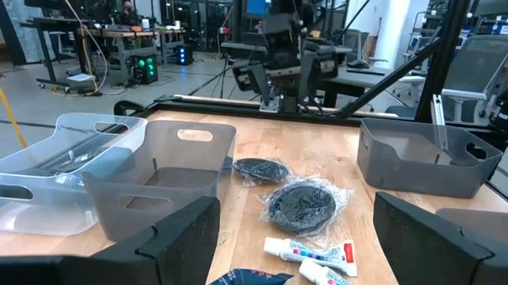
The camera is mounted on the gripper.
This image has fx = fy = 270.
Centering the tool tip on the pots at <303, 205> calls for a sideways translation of 33 mm to the right.
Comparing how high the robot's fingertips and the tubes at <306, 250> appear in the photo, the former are higher.
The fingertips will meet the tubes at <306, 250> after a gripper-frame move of 28 mm to the right, 146 mm down and 147 mm forward.
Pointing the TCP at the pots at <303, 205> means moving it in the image down.
